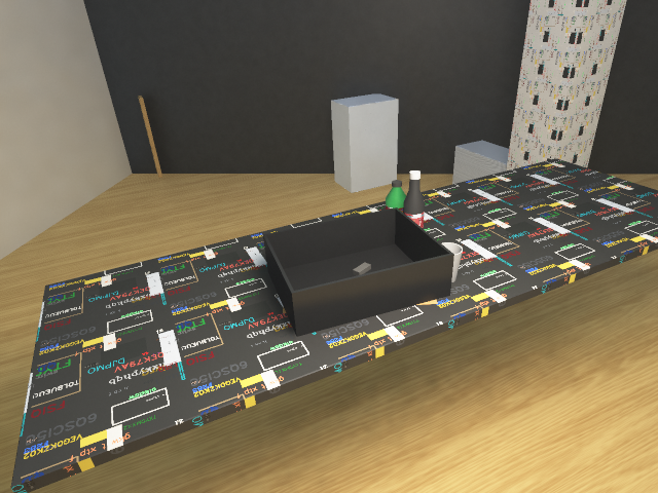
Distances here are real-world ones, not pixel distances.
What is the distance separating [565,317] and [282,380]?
1701mm

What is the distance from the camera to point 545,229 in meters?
1.397

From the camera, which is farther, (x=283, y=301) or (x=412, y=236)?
(x=412, y=236)

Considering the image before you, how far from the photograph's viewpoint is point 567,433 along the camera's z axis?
5.122ft

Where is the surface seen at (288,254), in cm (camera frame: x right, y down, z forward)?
(-11.4, 2.2, 125.4)

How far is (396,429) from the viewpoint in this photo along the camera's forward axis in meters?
1.614

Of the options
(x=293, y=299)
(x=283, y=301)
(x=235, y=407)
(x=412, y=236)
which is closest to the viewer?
(x=235, y=407)

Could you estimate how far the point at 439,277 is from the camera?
108.2 cm

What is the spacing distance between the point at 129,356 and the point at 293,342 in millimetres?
363

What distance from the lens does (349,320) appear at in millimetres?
1048

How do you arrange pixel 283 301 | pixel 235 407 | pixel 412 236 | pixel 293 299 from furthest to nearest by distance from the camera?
pixel 412 236, pixel 283 301, pixel 293 299, pixel 235 407

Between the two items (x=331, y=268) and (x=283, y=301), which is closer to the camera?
(x=283, y=301)

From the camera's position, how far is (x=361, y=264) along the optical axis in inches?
48.93

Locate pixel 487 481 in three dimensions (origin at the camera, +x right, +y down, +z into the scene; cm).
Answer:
(50.6, 74.8, 142.7)

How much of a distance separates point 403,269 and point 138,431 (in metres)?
0.629

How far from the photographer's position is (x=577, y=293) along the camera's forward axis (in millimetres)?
2263

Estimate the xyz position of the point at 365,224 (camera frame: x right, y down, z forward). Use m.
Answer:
(0.105, -0.064, 1.295)

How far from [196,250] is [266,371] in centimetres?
60.7

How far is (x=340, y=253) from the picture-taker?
131.1 cm

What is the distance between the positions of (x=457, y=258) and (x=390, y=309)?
21.9 cm

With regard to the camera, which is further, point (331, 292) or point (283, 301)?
point (283, 301)

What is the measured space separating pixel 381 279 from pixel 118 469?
1199 millimetres

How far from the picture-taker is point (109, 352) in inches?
39.54
